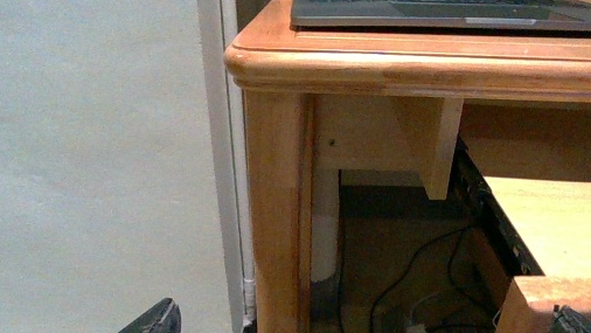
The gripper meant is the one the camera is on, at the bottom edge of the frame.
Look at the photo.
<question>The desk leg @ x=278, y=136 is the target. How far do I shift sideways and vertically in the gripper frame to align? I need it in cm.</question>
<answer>left: 3.9 cm, down: 4.1 cm</answer>
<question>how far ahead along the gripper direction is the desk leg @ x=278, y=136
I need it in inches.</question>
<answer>9.2 in</answer>
